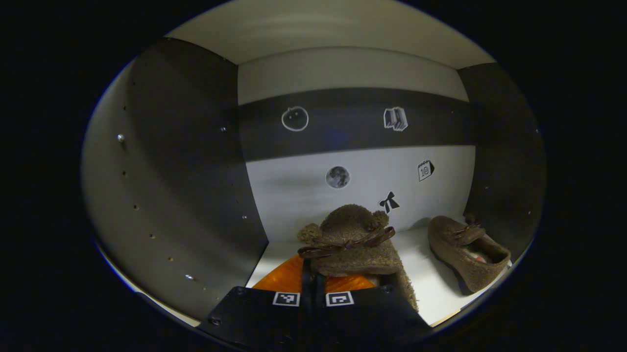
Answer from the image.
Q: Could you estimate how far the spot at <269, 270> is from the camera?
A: 23.7 cm
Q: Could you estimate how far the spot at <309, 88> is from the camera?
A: 21.5 cm
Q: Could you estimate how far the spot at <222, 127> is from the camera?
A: 20.1 cm
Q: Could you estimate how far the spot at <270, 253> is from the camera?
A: 28.7 cm
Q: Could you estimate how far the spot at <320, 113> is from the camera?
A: 22.8 cm
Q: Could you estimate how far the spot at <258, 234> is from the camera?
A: 28.6 cm
